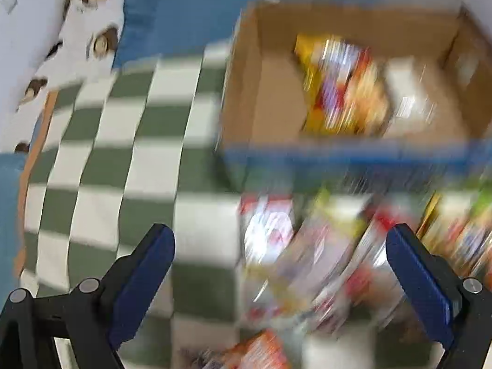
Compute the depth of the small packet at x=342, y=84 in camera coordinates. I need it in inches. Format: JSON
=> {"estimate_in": 13.6}
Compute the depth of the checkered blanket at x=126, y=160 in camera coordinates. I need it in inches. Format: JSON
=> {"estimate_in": 13.2}
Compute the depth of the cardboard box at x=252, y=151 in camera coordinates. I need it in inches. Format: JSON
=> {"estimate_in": 8.5}
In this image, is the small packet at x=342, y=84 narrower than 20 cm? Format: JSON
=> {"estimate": true}
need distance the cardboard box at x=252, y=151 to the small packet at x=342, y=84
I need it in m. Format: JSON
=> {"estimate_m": 0.181}
